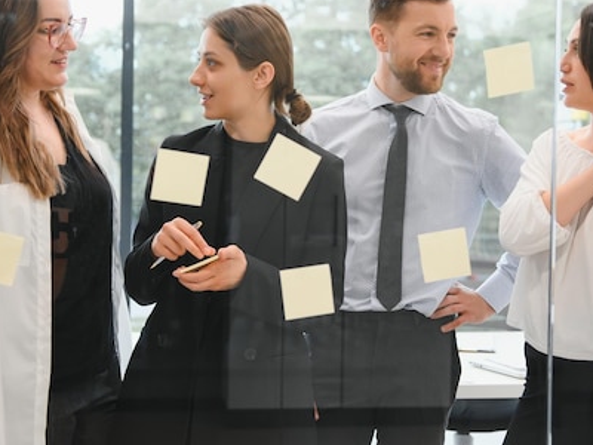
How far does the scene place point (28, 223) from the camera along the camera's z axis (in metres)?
1.94

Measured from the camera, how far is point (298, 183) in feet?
6.82

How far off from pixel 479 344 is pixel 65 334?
0.97 metres

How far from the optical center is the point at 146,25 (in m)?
2.13

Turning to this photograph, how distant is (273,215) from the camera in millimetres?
2086

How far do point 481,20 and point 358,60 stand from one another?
0.33 metres

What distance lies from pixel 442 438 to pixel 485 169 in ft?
2.17

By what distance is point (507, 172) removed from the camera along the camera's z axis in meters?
2.20

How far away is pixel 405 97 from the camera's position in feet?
7.07

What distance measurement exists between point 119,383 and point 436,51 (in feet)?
3.44

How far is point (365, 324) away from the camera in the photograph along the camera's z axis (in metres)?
2.16

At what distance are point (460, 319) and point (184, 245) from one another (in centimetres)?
69

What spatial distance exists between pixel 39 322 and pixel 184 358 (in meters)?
0.34

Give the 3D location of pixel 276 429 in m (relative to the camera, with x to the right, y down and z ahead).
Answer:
(-0.05, 0.48, 2.17)

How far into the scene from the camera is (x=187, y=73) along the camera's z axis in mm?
2105

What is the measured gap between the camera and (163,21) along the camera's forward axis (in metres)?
2.12

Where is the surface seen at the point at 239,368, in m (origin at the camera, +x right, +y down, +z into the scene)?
(-0.13, 0.34, 2.14)

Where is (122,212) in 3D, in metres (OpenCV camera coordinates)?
(-0.39, -0.02, 2.05)
